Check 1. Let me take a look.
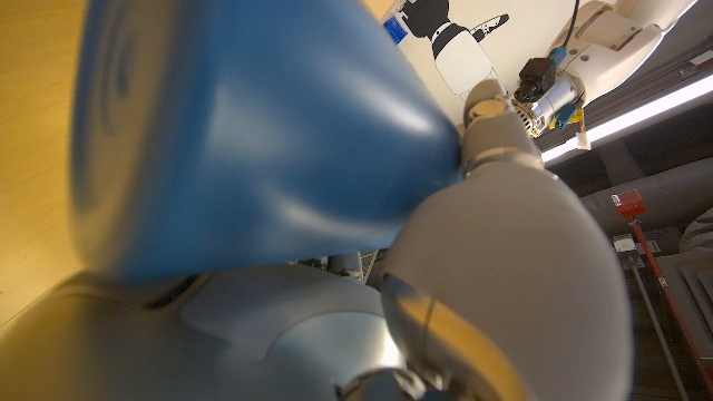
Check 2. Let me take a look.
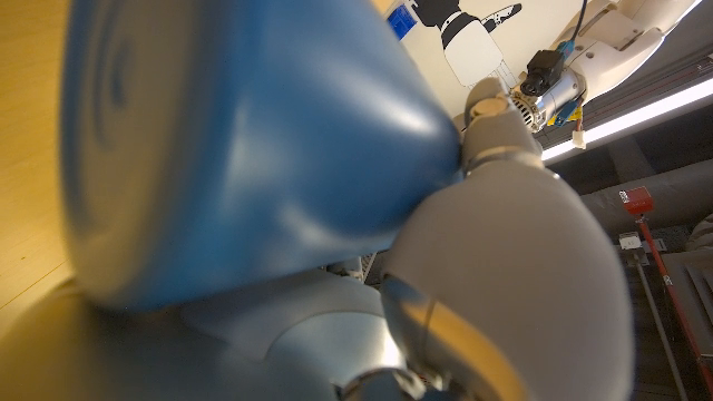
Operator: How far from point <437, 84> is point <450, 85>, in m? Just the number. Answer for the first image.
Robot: 0.19
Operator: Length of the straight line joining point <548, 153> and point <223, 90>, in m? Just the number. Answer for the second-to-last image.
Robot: 3.43
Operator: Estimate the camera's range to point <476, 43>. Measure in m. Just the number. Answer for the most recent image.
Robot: 3.35
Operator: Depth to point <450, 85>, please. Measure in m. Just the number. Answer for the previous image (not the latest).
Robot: 3.64
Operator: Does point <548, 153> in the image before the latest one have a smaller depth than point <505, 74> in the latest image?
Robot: yep
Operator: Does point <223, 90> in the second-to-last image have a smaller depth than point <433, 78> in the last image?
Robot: yep
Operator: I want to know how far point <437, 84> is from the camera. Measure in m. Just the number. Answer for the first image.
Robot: 3.69
